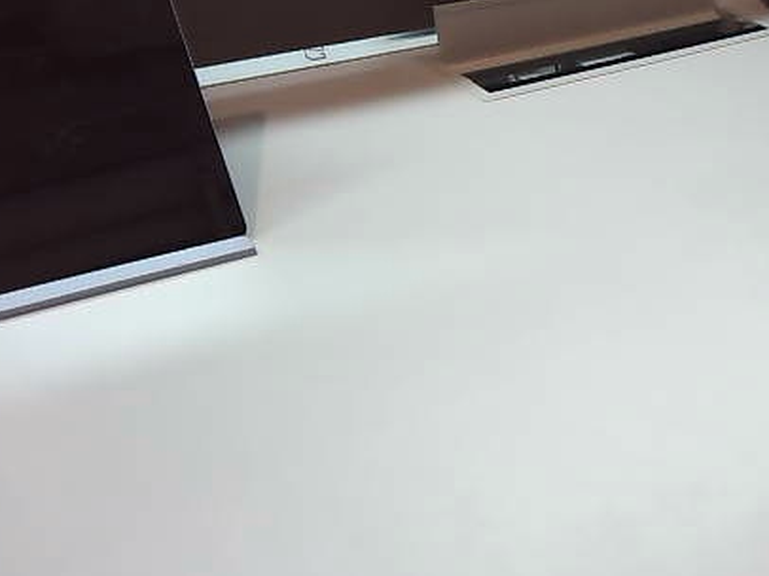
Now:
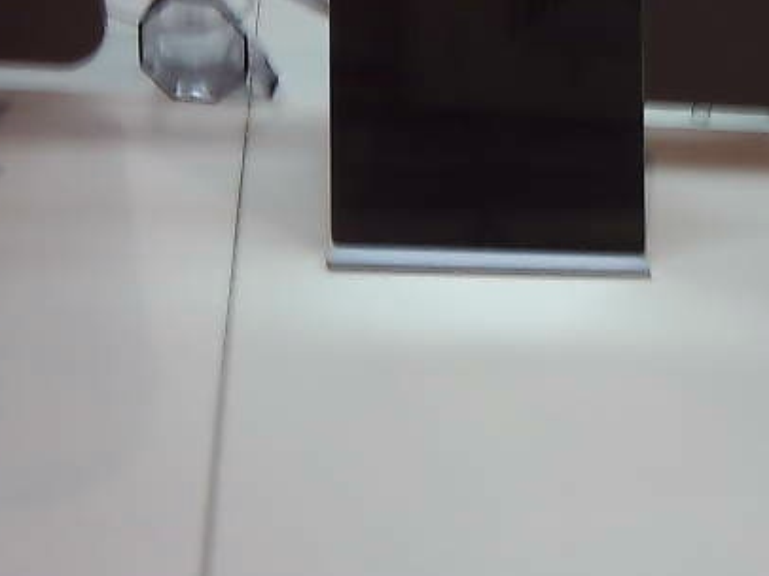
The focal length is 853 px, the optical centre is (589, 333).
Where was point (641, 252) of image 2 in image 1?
[238, 232]
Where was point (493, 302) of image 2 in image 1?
[81, 330]
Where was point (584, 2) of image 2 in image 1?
out of view
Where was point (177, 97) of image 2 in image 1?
out of view
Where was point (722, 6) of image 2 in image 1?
out of view
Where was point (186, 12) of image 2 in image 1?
out of view
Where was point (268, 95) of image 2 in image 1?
out of view
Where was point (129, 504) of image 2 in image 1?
out of view
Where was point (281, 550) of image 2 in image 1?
out of view
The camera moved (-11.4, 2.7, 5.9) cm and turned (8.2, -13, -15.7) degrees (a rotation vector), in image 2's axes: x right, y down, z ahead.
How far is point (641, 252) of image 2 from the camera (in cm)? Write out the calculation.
Match in image 1: (238, 232)
Lens distortion: small
Corrected for the turn = (238, 232) rotated by (-8.2, 13, 15.7) degrees = (470, 297)
Disparity in x = 470 − 641 = -171 px
Pixels from centre = 470 − 589 = -119 px
Depth = (focal length × move right − pixels from centre × move ahead) ÷ disparity = (853 × (-11.4) − (-119) × 5.9) ÷ (-171) = (-9724.2 − (-702.1)) ÷ (-171) = -9022.1 ÷ (-171) = 52.8 cm
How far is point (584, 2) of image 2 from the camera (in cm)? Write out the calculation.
Match in image 1: out of view, so can't triangulate
Depth by eye ≈ 53.3 cm
